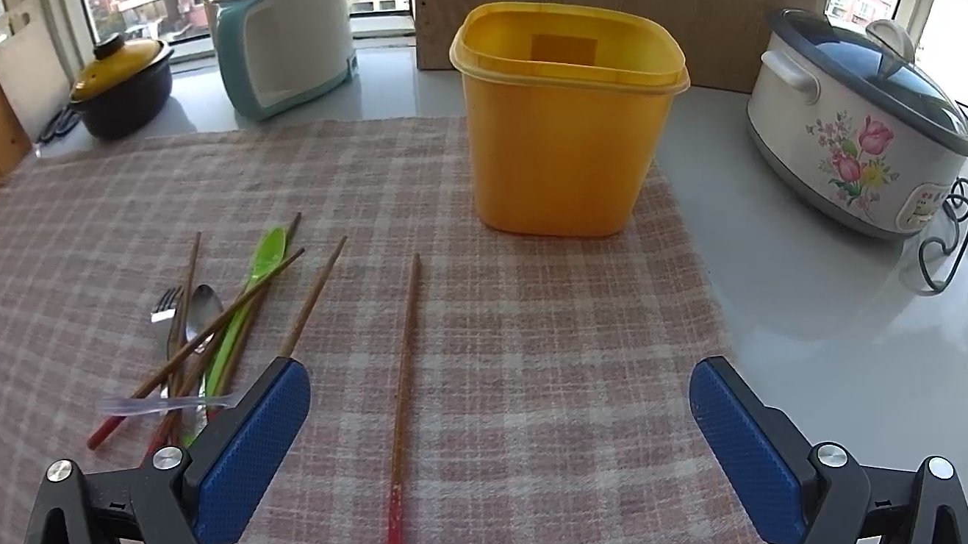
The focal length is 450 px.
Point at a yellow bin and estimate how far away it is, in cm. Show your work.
Location: (565, 123)
Edges: (467, 116), (664, 124)
Apparent size = sqrt((664 - 467)**2 + (124 - 116)**2) = 197 px
Actual size ~ 12.1 cm
Depth = focal length * actual size / apparent size = 450 * 12.1 / 197 = 27.6 cm
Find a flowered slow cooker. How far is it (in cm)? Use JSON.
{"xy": [863, 123], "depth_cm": 27.9}
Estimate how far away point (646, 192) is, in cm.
36.8
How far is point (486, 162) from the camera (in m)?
0.292
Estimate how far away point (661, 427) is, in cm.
23.1
